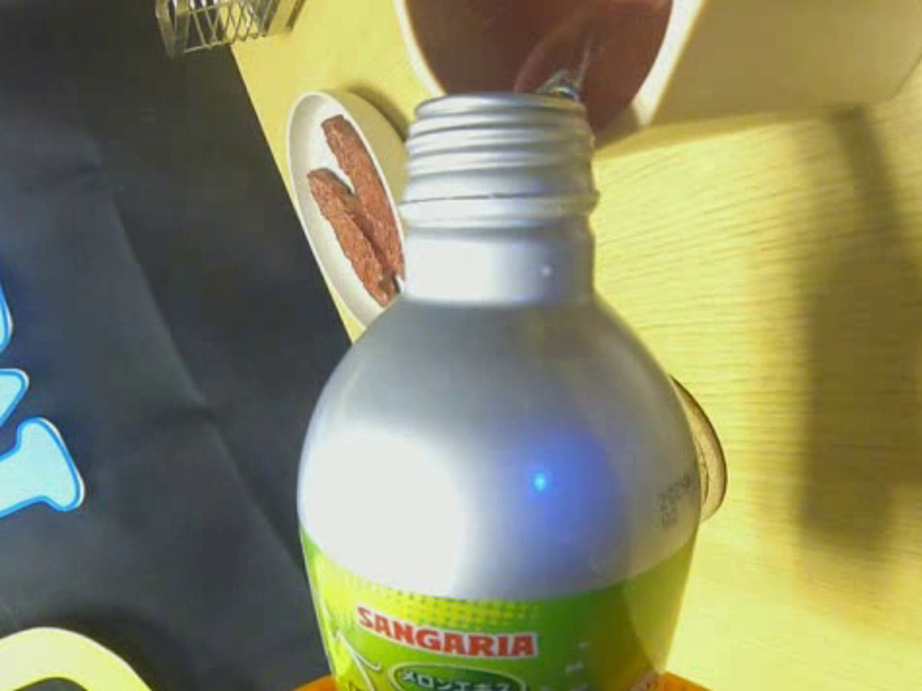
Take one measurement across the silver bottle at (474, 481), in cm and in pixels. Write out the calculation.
True span: about 5.8 cm
Edges: (308, 428), (693, 551)
Span in the image = sqrt((693 - 308)^2 + (551 - 428)^2) = 404 px
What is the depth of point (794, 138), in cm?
16.5
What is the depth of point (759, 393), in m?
0.239
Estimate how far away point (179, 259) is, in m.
0.589
